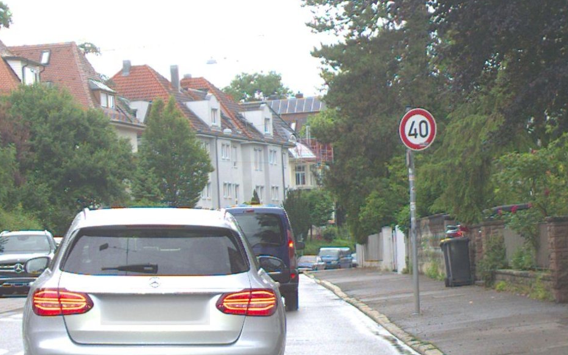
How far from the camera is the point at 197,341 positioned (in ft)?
42.6

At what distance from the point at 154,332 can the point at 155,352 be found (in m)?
0.14

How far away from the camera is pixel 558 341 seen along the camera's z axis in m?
20.4

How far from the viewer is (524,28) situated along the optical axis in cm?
2323

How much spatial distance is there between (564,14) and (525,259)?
13.6 metres

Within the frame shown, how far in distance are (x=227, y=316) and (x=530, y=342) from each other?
331 inches

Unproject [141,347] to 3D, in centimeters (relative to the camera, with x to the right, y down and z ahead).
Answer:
(-89, 105, 1295)

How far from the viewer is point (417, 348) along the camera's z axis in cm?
2285

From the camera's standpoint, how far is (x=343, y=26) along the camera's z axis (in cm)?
7850

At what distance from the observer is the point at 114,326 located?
42.5ft

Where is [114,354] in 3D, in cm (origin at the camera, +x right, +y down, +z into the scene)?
(-105, 109, 1290)

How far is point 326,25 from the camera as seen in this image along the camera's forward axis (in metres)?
79.1

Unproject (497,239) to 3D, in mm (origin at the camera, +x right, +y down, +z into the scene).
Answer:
(4045, 1157, 39546)

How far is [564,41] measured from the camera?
2309cm

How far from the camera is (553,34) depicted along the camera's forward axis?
22.9 metres
